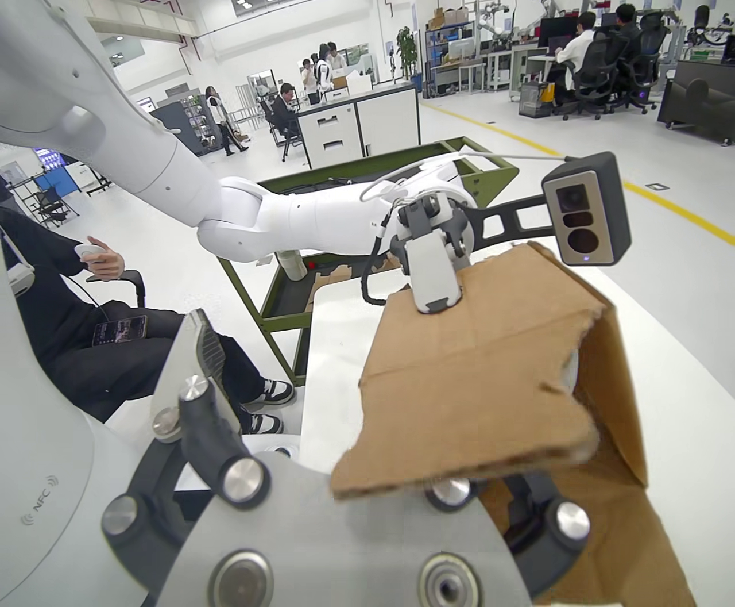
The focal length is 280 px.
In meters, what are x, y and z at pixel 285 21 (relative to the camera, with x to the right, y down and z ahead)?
(-1.194, -5.037, 4.734)

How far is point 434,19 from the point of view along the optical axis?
4669 millimetres

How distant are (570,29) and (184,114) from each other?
5.26m

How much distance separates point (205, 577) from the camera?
45 mm

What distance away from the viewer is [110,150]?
27.7cm

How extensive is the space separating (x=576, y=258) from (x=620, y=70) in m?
4.83

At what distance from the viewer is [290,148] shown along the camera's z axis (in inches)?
158.07

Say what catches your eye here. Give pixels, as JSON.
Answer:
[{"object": "top panel", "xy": [488, 357]}]

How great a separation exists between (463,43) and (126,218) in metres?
6.10

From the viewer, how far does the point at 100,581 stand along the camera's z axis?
226 mm

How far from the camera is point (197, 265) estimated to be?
2.19 m

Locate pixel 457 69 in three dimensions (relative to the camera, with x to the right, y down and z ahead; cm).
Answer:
(195.3, -418.9, 478.8)

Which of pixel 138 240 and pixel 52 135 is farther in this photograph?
pixel 138 240

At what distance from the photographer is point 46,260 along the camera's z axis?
69.6 cm

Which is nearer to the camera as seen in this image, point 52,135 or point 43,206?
point 52,135

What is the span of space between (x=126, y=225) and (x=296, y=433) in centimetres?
346.3

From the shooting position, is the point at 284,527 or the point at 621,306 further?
the point at 621,306

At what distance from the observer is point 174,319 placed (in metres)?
0.82
